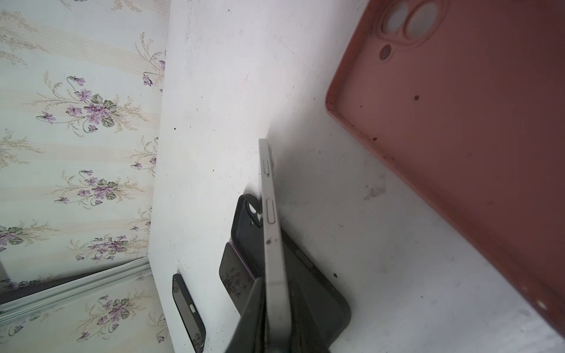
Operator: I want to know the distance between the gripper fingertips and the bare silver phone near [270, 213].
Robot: That's about 3.3 centimeters.
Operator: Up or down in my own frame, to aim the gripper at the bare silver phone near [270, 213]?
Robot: You'd move up.
